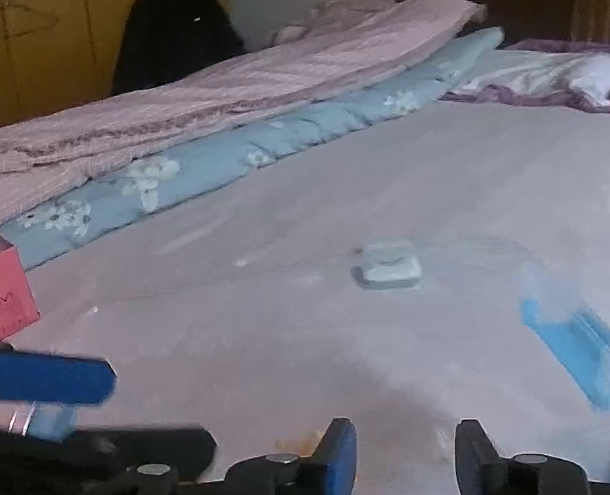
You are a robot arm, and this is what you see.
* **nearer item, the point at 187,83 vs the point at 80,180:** point at 80,180
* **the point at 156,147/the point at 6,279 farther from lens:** point at 156,147
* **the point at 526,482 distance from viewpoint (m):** 0.088
